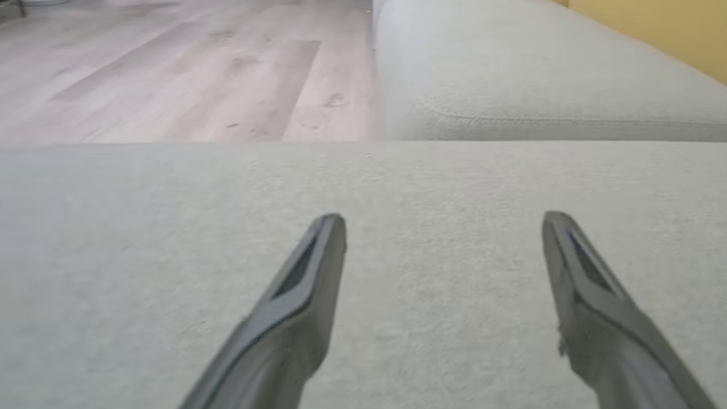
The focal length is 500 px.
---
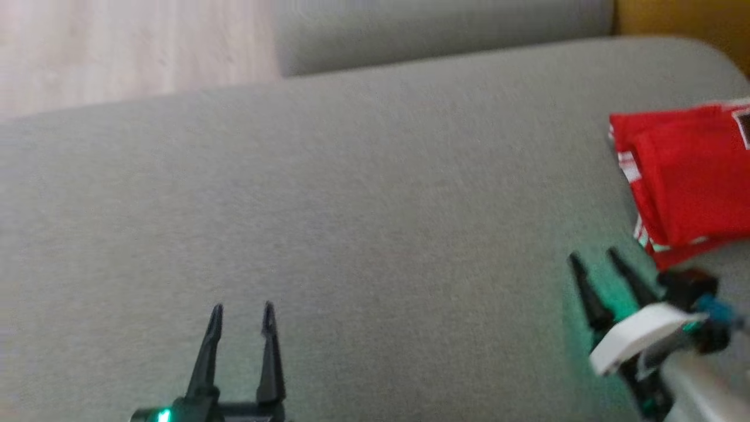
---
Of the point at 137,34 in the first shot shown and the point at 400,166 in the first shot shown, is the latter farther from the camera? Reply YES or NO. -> NO
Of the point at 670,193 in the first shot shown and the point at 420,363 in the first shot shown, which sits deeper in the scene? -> the point at 670,193 in the first shot shown
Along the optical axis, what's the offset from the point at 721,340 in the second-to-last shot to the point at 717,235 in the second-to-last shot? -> 7.1 cm
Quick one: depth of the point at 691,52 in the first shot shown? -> 86.8 cm
